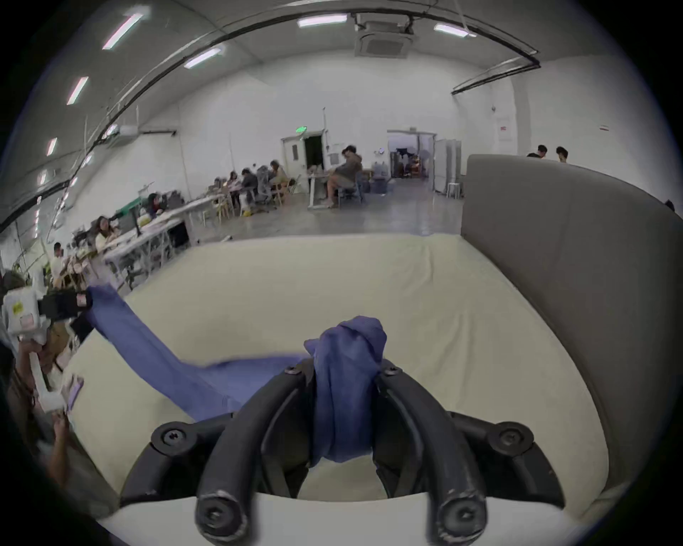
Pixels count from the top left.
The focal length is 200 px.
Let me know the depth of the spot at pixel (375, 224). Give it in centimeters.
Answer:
about 310.8 centimeters
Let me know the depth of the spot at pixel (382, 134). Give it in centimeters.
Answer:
about 551.1 centimeters
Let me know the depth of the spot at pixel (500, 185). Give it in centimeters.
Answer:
about 63.7 centimeters
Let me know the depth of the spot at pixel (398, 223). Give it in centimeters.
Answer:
about 316.1 centimeters
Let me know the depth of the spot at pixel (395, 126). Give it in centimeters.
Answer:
about 532.3 centimeters
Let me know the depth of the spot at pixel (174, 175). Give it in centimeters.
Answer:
about 590.0 centimeters
